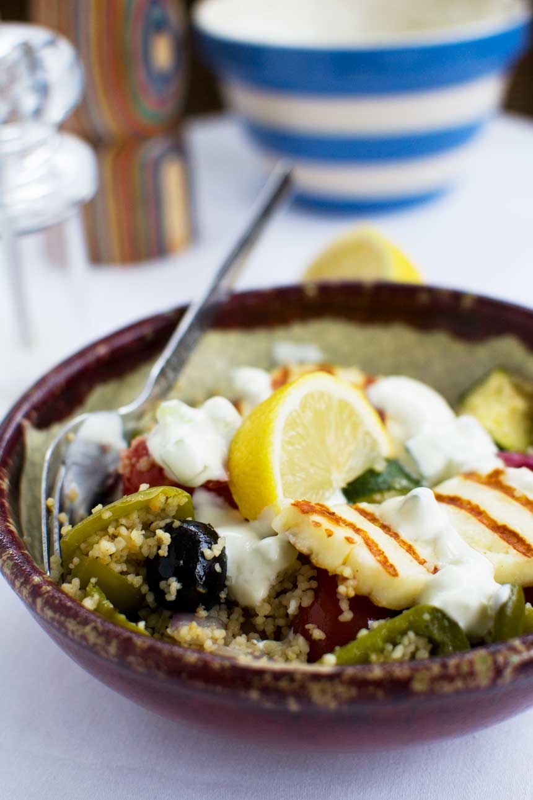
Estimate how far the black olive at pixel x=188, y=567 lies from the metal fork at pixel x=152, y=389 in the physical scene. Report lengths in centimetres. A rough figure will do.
11
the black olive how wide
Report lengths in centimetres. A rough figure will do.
2
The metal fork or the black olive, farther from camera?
metal fork
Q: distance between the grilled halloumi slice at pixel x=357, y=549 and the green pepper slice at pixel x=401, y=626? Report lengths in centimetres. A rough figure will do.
3
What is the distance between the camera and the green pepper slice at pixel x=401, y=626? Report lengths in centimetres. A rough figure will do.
39
